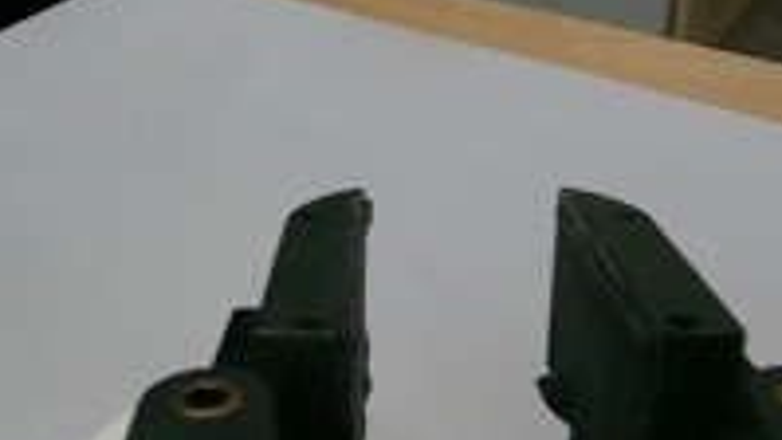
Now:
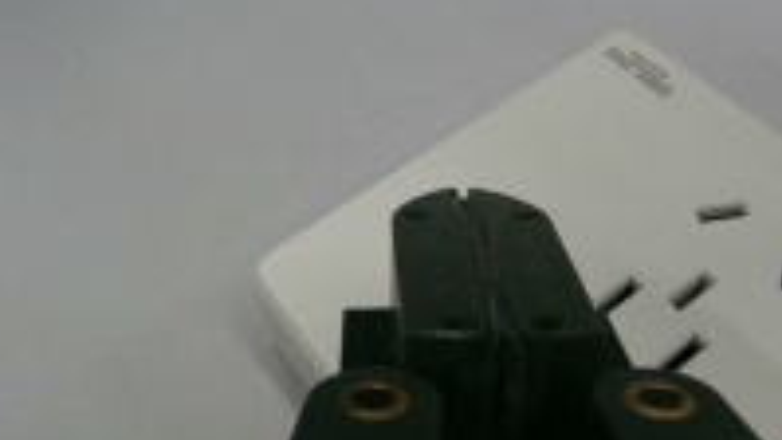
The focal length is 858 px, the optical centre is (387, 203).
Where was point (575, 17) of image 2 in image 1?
[179, 361]
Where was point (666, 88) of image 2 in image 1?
hidden
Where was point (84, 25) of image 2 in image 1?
out of view
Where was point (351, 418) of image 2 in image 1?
on the gripper
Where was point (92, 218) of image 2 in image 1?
out of view
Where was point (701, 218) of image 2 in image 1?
out of view
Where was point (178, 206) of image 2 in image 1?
out of view
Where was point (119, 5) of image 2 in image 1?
out of view
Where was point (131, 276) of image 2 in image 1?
out of view
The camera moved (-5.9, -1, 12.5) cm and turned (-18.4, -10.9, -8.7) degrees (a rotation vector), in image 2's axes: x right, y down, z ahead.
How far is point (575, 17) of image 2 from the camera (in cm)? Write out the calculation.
Same point in image 1: (179, 361)
Lens distortion: small
With the camera's turn undone = (179, 361) rotated by (18.4, 10.9, 8.7) degrees = (347, 63)
Parallax in x = 347 - 575 = -228 px
Pixels from centre = 347 - 387 = -40 px
Depth = (focal length * move right - pixels from centre * move ahead) / parallax = (858 * (-5.9) - (-40) * 12.5) / (-228) = (-5062.2 - (-500)) / (-228) = -4562.2 / (-228) = 20.0 cm
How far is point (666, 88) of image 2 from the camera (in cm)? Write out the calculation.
Same point in image 1: hidden, so can't triangulate
Depth ≈ 15.2 cm
